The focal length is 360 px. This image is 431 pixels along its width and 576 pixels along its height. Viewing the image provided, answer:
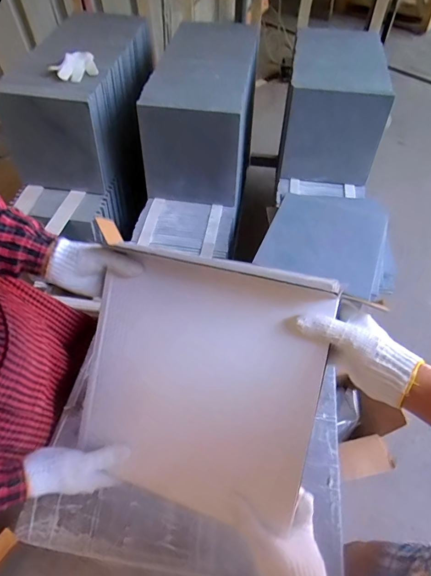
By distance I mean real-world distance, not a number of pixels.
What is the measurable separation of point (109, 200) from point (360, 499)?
4.373 ft

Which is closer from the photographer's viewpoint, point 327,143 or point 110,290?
point 110,290

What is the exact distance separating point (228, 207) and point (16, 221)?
2.771ft

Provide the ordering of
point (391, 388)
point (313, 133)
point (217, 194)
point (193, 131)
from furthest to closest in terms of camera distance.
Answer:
point (313, 133)
point (217, 194)
point (193, 131)
point (391, 388)

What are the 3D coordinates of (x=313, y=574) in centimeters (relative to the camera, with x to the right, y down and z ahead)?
(10.9, 31.9, 40.8)

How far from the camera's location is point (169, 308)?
1.622 ft

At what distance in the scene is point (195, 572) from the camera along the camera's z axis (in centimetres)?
54.5

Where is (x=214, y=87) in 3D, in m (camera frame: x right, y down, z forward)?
(-0.002, -0.680, 1.202)

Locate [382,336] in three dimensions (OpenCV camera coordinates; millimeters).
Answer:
(182, 52, 390)

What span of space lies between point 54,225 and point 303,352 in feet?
3.562

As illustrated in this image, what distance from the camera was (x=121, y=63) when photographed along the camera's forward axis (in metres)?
1.336

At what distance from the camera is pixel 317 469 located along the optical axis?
61.3cm

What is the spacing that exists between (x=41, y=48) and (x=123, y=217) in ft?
2.098

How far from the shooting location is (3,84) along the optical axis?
1139 millimetres

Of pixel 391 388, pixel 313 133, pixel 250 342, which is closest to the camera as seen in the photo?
pixel 391 388

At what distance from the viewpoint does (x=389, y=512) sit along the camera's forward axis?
115.1cm

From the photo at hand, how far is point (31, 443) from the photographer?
612 millimetres

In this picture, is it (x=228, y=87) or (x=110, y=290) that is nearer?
(x=110, y=290)

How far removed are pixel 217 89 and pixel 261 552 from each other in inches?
49.05

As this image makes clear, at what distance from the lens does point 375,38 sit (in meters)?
1.327

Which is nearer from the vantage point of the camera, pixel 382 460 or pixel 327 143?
pixel 382 460

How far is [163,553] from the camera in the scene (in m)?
0.552

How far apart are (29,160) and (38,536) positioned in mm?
1150
